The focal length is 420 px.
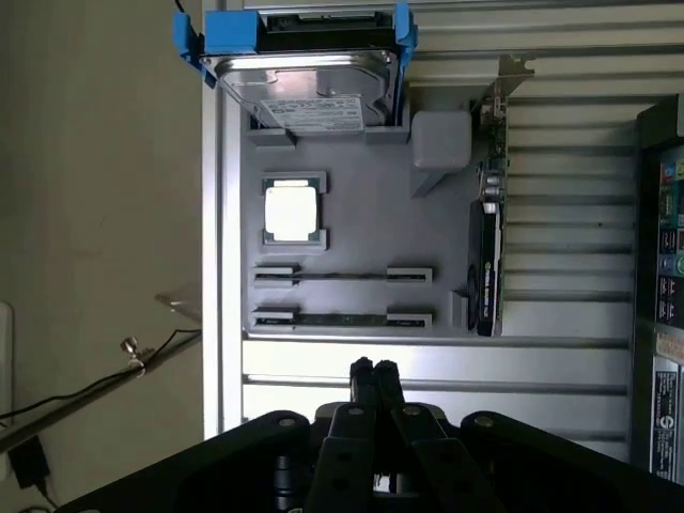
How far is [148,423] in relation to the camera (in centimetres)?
129.5

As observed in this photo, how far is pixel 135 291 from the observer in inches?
50.60

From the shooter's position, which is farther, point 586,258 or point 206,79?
point 586,258

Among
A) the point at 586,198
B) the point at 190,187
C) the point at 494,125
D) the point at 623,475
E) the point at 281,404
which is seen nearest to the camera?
the point at 623,475

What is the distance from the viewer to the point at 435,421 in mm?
106

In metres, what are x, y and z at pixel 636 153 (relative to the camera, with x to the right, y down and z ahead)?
(0.233, -0.085, 0.329)

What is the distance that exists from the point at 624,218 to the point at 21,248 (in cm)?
159.7

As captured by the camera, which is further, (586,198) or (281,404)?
(281,404)

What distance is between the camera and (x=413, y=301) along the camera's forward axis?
0.35 meters

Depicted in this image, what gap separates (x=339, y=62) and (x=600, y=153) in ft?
0.80

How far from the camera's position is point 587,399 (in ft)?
1.13

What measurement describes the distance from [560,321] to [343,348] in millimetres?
182

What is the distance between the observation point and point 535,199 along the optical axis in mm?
342

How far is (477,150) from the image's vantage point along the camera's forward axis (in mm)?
333

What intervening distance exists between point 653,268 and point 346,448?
1.105 ft

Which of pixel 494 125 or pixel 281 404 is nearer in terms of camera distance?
pixel 494 125

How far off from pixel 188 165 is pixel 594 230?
1.16 metres

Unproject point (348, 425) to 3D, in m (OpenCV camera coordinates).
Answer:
(0.002, 0.040, 0.102)

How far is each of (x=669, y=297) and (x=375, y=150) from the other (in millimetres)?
249

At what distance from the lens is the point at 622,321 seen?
33.9 centimetres

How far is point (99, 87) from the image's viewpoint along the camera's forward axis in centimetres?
128.4

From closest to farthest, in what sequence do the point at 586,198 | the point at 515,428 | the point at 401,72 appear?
the point at 515,428 → the point at 401,72 → the point at 586,198

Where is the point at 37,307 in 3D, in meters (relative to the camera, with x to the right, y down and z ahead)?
(-0.968, 0.147, 1.329)
